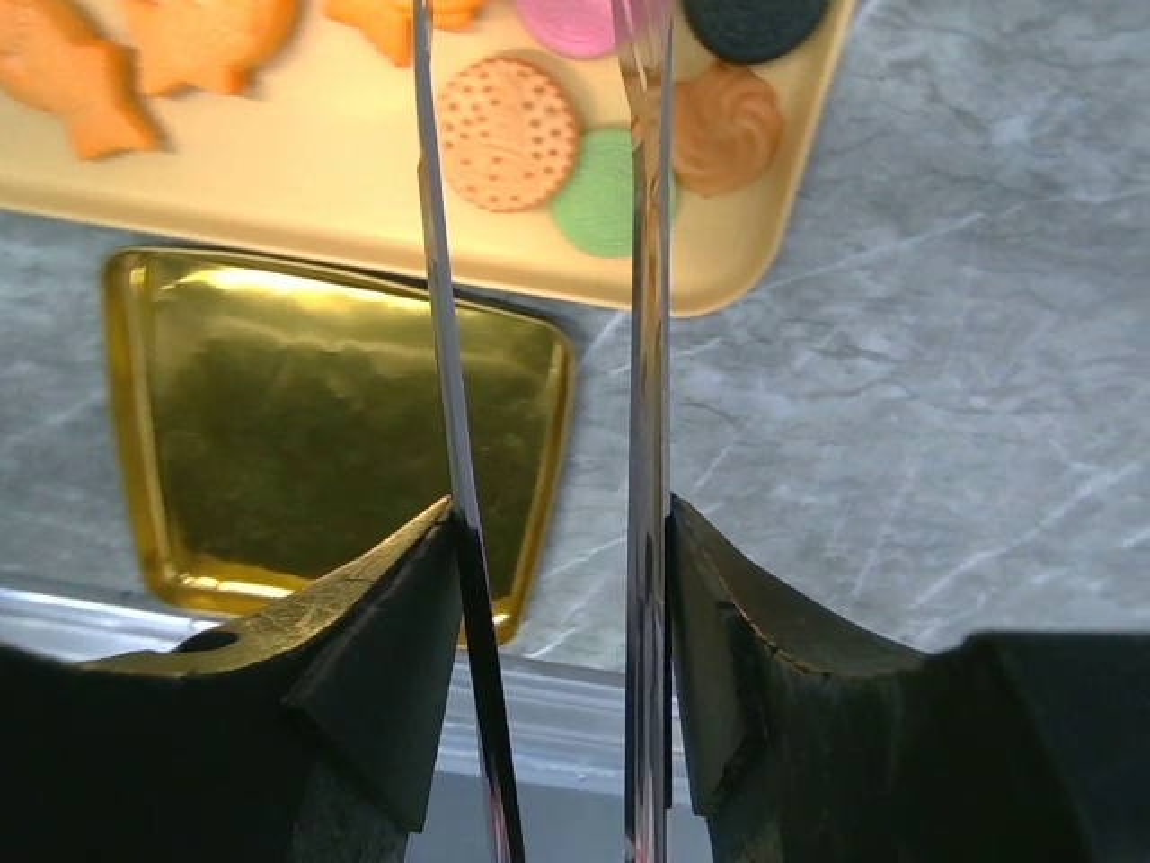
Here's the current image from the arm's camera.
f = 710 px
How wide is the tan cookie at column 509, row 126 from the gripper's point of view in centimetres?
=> roughly 4.5 cm
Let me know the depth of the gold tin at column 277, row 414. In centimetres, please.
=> roughly 29.2 cm
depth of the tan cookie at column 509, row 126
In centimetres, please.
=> roughly 22.6 cm
